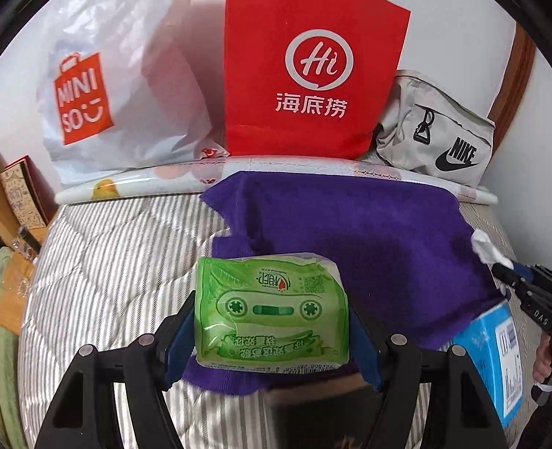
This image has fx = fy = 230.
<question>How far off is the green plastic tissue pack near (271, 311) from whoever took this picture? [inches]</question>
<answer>3.2 inches.</answer>
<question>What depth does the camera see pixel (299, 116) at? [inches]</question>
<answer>11.0 inches.</answer>
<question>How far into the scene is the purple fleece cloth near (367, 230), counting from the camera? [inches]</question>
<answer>10.2 inches.</answer>
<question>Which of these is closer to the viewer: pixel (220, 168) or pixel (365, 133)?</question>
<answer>Pixel (220, 168).</answer>
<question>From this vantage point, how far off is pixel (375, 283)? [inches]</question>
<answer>8.5 inches.</answer>
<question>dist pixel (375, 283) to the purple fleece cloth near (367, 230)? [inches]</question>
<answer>2.8 inches.</answer>
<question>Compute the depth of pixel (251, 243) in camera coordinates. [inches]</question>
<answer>7.3 inches.</answer>
